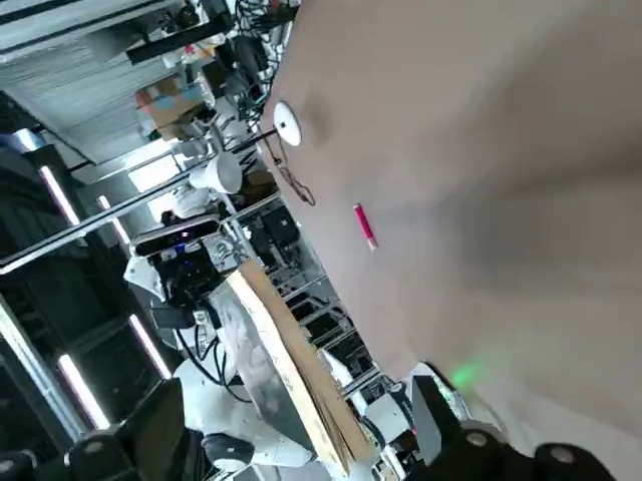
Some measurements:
Measured from the camera, the point at <329, 145> is 99.6 cm away.
The z-distance from the camera to the point at <583, 248> is 46.1 cm.
The straight-line distance between the point at <391, 188> and the point at <155, 256> is 49.0 cm.
The estimated depth of the point at <298, 337> from the camera is 29.2 cm.
The depth of the point at <58, 239> is 144.4 cm.
